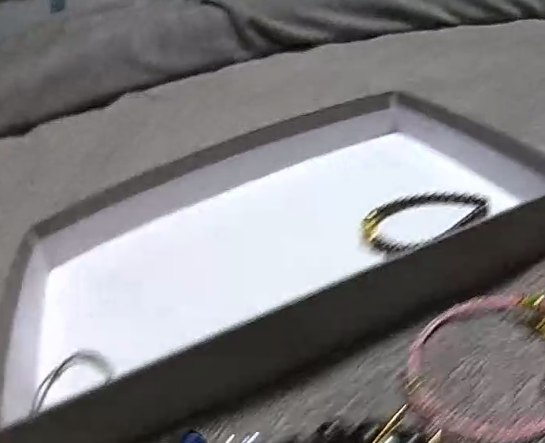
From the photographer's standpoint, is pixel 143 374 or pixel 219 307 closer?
pixel 143 374

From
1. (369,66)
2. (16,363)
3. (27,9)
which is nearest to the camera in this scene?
(16,363)

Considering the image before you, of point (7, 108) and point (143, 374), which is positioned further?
point (7, 108)

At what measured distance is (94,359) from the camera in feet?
0.751

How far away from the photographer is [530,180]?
0.802 ft

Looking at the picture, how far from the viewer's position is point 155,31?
0.741 m

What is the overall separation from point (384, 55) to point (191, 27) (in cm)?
31.2

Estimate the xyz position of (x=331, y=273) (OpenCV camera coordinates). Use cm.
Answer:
(3.0, 2.6, 24.1)

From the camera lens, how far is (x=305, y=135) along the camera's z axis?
0.355 metres

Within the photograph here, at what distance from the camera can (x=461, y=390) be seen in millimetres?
159

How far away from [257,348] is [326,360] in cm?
3.2

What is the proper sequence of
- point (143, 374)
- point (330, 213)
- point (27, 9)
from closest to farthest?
point (143, 374), point (330, 213), point (27, 9)

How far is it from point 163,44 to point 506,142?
2.010 ft

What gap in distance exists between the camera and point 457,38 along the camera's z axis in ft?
2.282

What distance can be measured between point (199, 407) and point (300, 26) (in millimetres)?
692

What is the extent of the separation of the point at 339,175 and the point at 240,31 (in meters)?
0.501

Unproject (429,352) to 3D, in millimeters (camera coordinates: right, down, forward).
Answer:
(61, 52, 179)

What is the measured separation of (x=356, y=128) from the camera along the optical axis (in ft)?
1.193

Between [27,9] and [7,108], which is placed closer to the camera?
[7,108]

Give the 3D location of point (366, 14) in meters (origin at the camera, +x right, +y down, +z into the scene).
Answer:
(0.141, -0.357, 0.770)

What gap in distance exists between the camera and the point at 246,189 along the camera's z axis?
0.345m

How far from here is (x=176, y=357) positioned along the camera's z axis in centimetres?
16.5

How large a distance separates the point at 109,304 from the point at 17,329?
0.057 m
